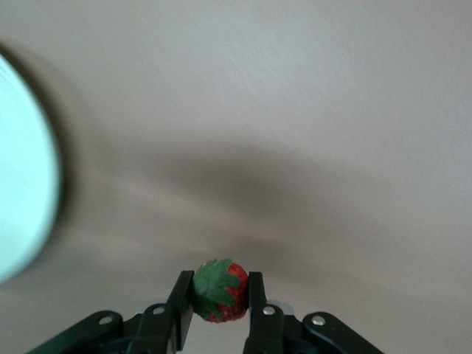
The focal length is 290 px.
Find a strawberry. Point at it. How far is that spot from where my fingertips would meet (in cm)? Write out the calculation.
Where the fingertips would meet: at (220, 288), depth ≈ 16.4 cm
Strawberry: at (220, 280), depth ≈ 13.6 cm
Ahead = object depth − fingertip depth = 13.6 − 16.4 = -2.8 cm
Right of the fingertips ≈ 0.2 cm
Down from the fingertips ≈ -1.5 cm
Total distance = √(ahead² + right² + down²) = √((-2.8)² + 0.2² + (-1.5)²) = 3.2 cm
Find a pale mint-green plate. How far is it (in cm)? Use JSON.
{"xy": [30, 166], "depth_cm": 20.5}
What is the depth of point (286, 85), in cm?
19.1
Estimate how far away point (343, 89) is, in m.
0.190
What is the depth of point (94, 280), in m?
0.232
